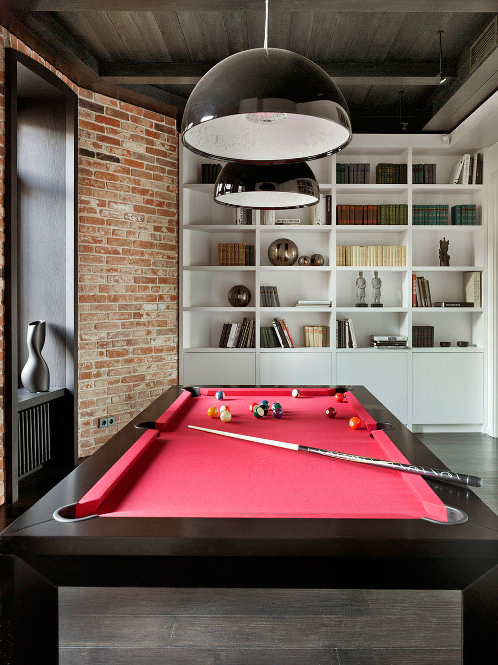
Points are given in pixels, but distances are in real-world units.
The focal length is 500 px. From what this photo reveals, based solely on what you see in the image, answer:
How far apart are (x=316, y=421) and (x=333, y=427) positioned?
0.42ft

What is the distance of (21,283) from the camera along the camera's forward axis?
142 inches

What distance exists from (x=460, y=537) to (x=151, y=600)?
4.47 feet

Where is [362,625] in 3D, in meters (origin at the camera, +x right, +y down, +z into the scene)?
(0.42, 1.08, 1.82)

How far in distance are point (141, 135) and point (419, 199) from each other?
9.15 ft

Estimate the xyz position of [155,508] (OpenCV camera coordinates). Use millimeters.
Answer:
(-238, 450, 1263)

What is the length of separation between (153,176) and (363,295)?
89.9 inches

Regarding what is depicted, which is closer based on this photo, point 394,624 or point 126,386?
point 394,624

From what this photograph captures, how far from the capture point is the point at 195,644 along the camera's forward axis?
5.58 feet

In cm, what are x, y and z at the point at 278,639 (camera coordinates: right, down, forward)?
(10, 107, 173)

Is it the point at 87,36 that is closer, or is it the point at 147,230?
the point at 87,36

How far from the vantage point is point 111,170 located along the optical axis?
406cm

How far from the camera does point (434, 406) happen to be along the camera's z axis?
4.79m

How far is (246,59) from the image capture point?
134 centimetres

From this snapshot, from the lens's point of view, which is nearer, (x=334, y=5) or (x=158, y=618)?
(x=158, y=618)

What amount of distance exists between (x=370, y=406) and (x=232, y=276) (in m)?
2.88

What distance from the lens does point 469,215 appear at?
15.8 feet

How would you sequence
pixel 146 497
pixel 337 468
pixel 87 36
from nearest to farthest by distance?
pixel 146 497, pixel 337 468, pixel 87 36

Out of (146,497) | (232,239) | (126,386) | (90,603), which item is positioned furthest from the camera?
(232,239)

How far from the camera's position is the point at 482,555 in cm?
111

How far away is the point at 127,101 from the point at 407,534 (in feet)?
13.5

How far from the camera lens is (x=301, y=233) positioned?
16.6 ft

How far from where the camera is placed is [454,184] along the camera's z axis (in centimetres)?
477
